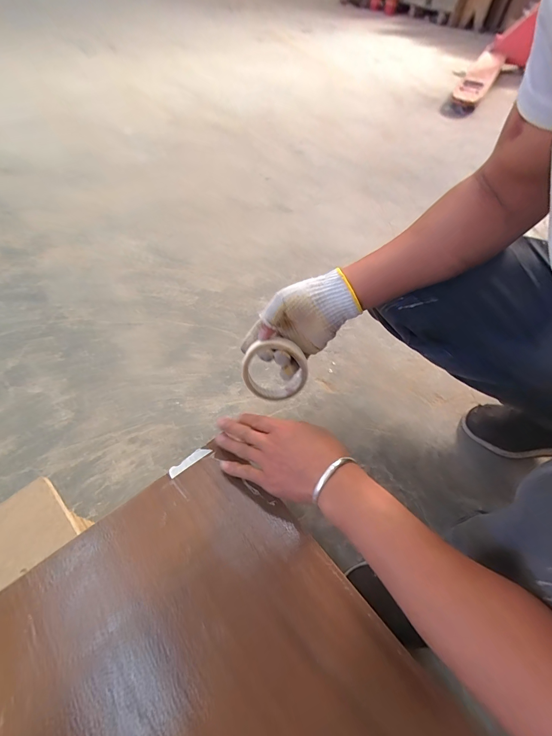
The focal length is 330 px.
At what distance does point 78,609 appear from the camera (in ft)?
1.084

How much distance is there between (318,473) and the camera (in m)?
0.342

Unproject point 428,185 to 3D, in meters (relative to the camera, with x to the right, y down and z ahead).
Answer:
(0.623, -0.748, 1.339)

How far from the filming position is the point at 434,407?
2.146ft

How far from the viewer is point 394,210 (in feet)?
3.456

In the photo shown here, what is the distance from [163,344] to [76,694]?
531 mm

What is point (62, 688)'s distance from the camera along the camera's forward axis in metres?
0.297

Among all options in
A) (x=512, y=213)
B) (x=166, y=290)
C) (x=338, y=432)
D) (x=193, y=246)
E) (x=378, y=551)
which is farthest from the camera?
(x=193, y=246)

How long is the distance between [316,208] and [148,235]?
534 millimetres

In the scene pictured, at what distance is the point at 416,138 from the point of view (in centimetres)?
151.3

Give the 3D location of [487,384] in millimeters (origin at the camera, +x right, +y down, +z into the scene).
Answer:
(326, 25, 504)

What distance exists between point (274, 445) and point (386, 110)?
6.018 feet

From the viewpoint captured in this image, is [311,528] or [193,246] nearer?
[311,528]

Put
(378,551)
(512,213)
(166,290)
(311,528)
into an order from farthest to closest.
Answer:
(166,290), (311,528), (512,213), (378,551)

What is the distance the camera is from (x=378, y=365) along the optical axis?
703mm

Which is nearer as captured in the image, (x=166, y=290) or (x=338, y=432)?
(x=338, y=432)

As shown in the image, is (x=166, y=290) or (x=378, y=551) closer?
(x=378, y=551)

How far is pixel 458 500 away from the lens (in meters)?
0.542

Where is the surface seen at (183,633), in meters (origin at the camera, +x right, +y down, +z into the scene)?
(-0.092, 0.265, 0.327)

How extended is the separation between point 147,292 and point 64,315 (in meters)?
0.180

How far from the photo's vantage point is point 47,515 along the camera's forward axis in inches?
15.61

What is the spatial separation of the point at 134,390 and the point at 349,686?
0.530 meters

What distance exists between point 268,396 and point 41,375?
0.462 metres
